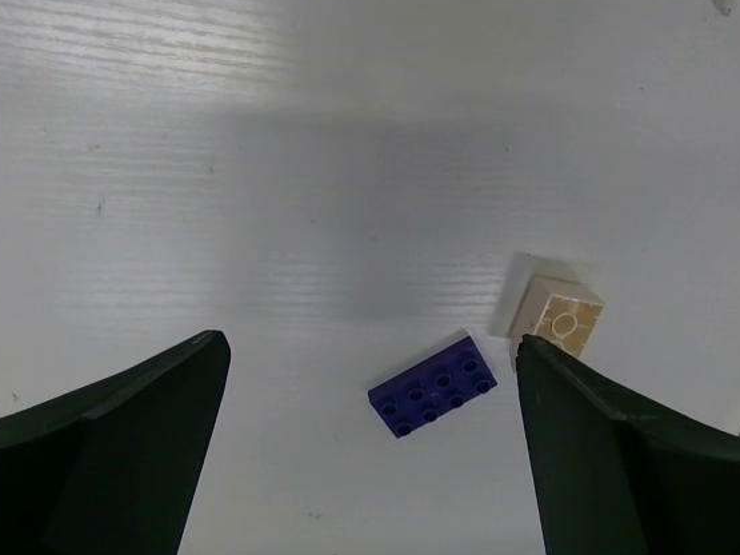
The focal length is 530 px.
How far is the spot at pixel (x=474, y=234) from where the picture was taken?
roughly 25.1 cm

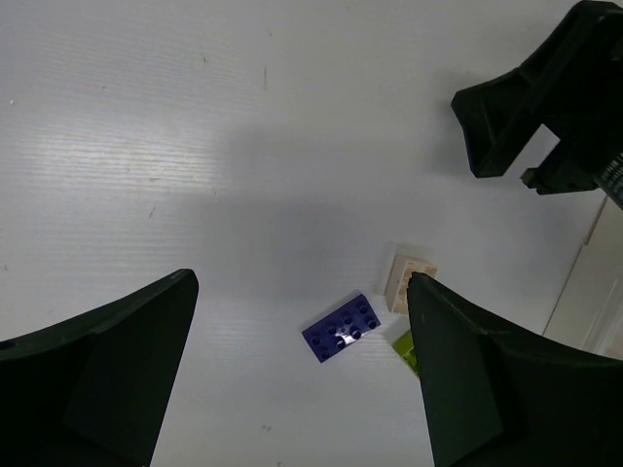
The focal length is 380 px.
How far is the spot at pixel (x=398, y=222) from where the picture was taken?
roughly 33.2 cm

